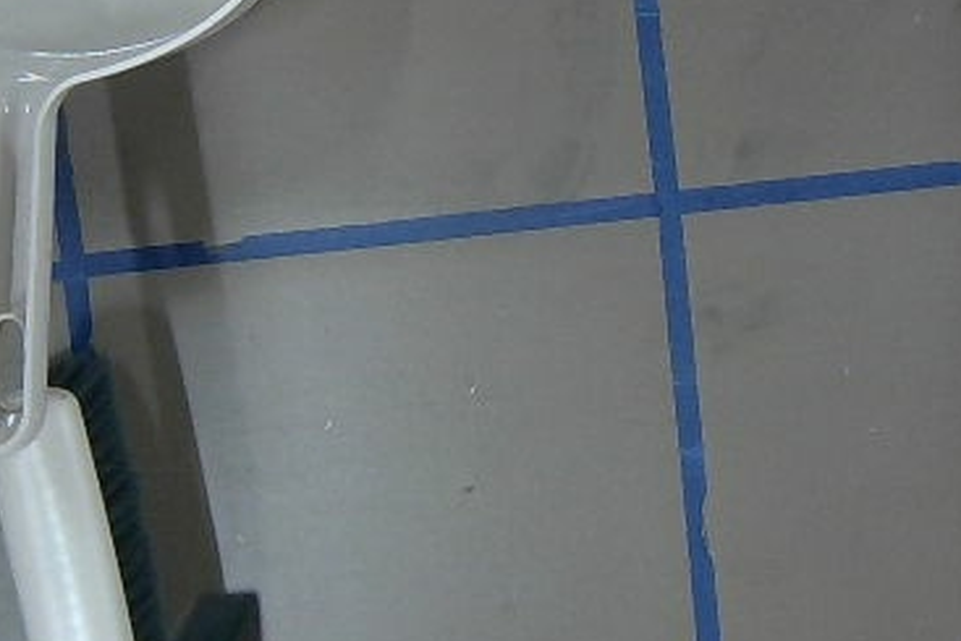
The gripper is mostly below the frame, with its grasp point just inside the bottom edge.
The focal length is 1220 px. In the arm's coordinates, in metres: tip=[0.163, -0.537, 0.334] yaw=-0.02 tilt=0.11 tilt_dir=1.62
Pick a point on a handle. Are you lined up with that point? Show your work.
Handle: at (1, 278)
Where the gripper would land: (584, 323)
Gap right in the image ≈ -0.203 m
Gap up in the image ≈ 0.030 m
Image right, in the arm's axes = (cos(yaw), sin(yaw)) = (cos(-0.02), sin(-0.02)) = (1.000, -0.020)
Image up, in the arm's axes = (-sin(yaw), cos(yaw)) = (0.020, 1.000)
Move = gap right × image right + gap up × image up = -0.203 × (1.000, -0.020) + 0.030 × (0.020, 1.000) = (-0.202, 0.034) m
New position = tip + move = (0.163, -0.537) + (-0.202, 0.034) = (-0.039, -0.503) m
Distance to move = √((-0.202)² + 0.034²) = 0.205 m
Lined up (within 0.02 m)? 0.205 ≥ 0.02, so no
